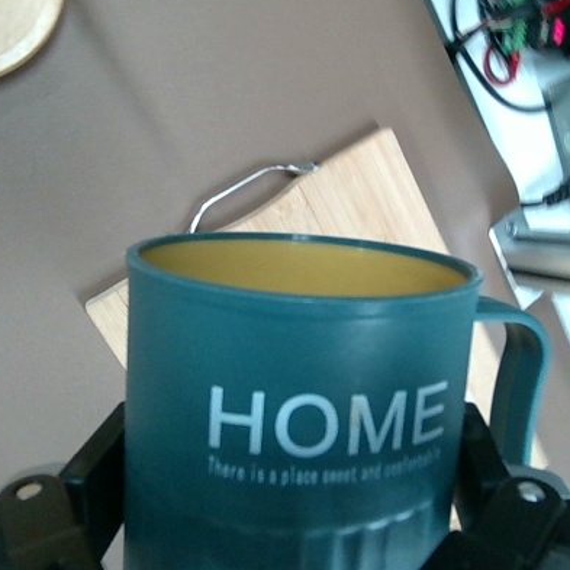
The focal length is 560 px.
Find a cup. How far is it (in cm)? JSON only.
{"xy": [293, 409], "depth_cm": 9.4}
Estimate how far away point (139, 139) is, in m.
0.354
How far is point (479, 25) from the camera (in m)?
0.458
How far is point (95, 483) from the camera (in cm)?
11.8
